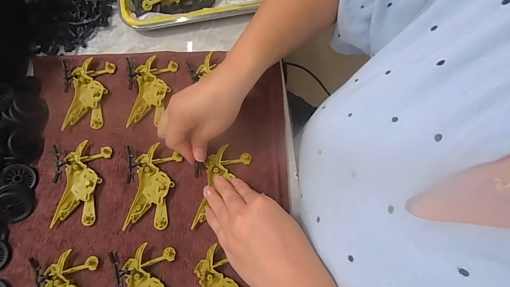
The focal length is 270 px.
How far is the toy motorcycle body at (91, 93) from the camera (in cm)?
37.1
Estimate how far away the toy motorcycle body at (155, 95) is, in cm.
37.1
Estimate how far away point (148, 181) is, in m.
0.324
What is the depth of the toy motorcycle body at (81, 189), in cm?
33.5
